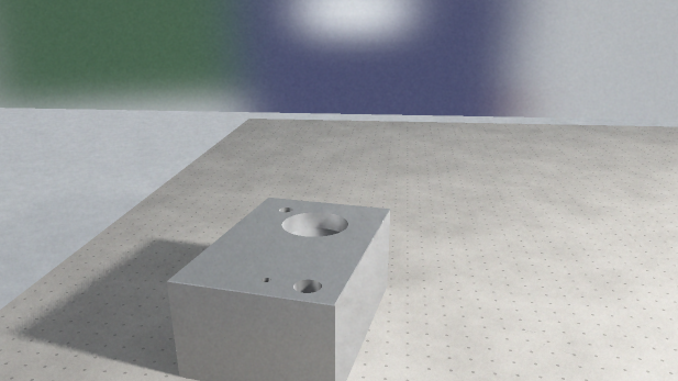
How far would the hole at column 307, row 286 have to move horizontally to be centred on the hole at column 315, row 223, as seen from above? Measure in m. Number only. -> 0.090
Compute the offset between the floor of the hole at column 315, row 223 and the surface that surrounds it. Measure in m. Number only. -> 0.012
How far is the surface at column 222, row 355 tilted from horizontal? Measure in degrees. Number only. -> 90
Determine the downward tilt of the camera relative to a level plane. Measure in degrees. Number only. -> 18
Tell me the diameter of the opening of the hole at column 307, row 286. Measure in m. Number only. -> 0.015
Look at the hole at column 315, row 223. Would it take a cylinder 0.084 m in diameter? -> No.
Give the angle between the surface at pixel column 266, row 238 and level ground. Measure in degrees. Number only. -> 0
